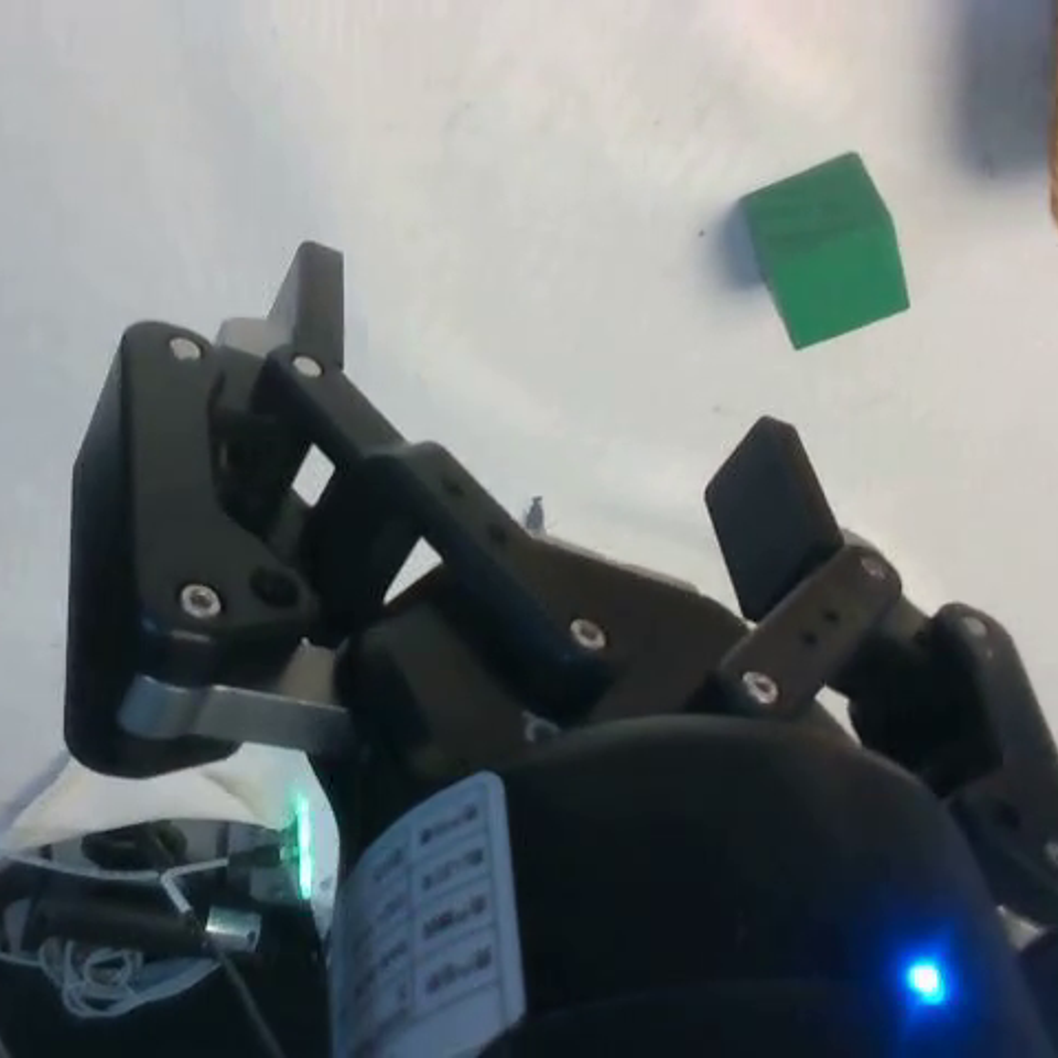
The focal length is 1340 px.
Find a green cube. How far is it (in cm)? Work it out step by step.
Location: (825, 252)
Edges: (798, 175), (859, 327)
Size in pixels = √((859 - 798)² + (327 - 175)²) = 164 px
True size ≈ 6.8 cm
Depth = focal length × true size / size in pixels = 1340 × 6.8 / 164 = 55.6 cm
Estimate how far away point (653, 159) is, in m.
0.557
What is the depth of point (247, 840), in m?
0.878
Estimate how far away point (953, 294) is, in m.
0.617
